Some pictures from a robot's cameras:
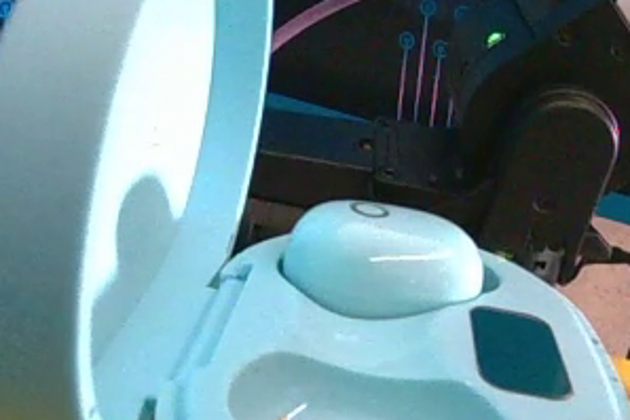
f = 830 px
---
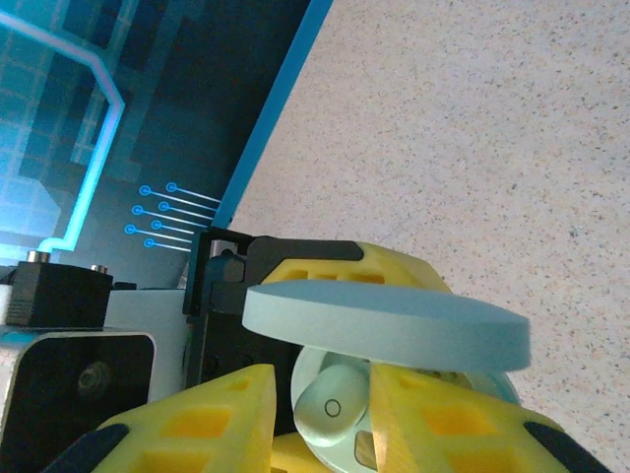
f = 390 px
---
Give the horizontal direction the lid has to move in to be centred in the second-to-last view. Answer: Right.
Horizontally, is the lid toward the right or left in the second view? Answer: Right.
